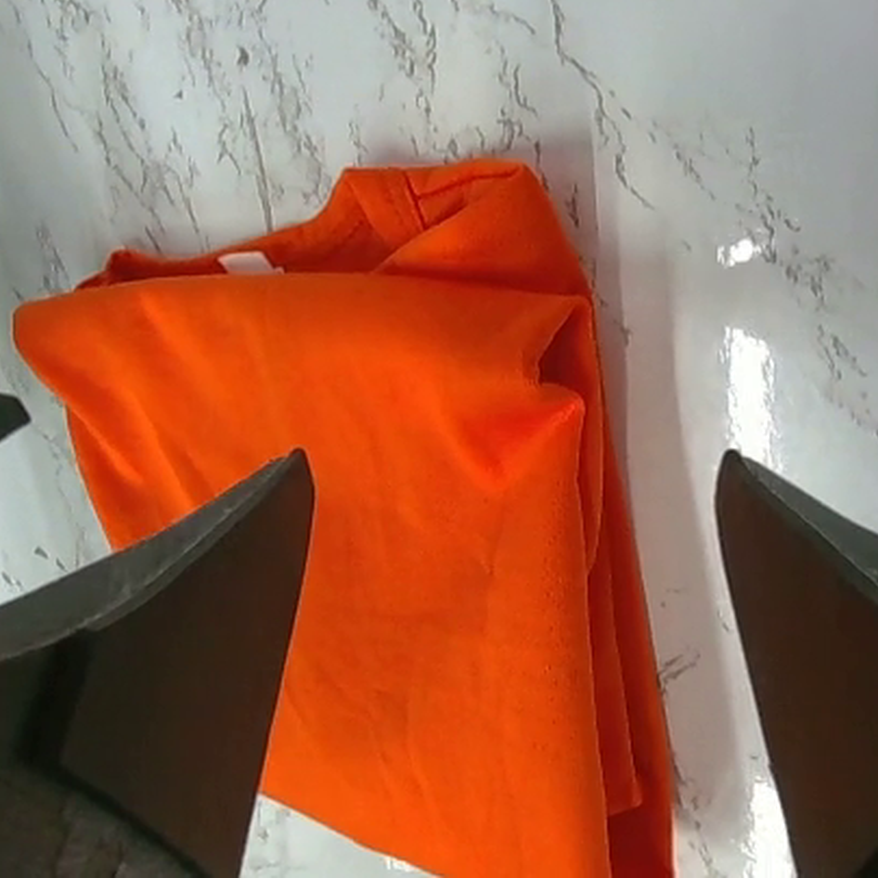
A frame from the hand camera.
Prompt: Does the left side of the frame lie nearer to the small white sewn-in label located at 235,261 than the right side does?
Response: Yes

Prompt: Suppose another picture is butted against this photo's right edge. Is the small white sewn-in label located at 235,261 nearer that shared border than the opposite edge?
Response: No

